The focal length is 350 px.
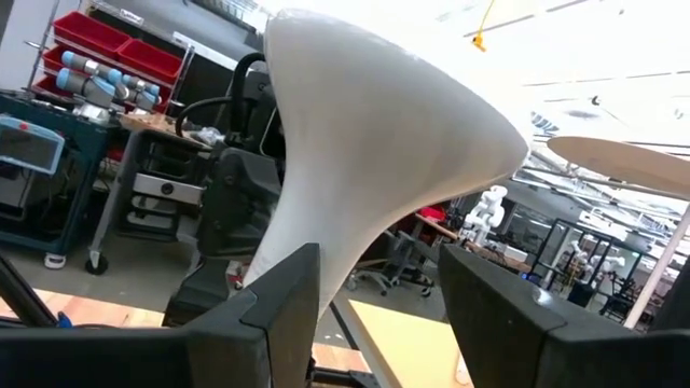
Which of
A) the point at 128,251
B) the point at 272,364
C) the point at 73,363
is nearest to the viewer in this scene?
the point at 73,363

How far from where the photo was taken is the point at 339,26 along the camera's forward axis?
92 mm

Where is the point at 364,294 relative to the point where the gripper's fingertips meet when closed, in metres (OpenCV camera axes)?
(0.166, 0.956, 3.314)

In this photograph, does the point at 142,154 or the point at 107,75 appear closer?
the point at 142,154

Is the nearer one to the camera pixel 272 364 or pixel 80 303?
pixel 272 364

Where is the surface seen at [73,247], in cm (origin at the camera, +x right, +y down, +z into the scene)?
(-167.2, 31.5, 210.1)

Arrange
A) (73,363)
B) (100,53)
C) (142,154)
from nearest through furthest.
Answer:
(73,363), (142,154), (100,53)

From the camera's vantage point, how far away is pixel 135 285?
6.660 feet

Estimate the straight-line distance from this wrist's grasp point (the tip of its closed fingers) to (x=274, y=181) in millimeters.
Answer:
103

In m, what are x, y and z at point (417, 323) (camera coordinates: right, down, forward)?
(0.222, 0.402, 1.086)

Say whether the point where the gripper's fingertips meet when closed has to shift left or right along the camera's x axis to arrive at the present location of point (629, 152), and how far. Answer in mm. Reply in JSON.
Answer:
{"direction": "right", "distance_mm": 612}

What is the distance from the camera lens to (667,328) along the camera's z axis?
1027 millimetres

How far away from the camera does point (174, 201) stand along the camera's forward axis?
191 mm

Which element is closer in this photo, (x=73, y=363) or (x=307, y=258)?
(x=73, y=363)

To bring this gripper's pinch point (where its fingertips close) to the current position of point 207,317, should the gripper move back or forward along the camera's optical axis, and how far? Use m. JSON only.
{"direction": "back", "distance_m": 0.048}

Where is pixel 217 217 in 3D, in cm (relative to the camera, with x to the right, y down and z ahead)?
(-7.1, 1.2, 19.1)

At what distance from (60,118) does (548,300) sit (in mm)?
2343

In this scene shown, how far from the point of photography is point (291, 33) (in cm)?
9.6

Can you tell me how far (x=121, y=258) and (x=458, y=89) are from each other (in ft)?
8.68

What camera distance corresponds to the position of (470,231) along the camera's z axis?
3270 millimetres

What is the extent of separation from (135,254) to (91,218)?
1.173 feet

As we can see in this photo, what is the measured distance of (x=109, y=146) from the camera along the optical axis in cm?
200.7

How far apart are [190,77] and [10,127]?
1.94 metres

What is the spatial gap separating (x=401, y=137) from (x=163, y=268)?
8.537 feet

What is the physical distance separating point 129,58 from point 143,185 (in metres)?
3.86

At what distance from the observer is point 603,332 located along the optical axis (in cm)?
5.6

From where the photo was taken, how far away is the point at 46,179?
74.28 inches
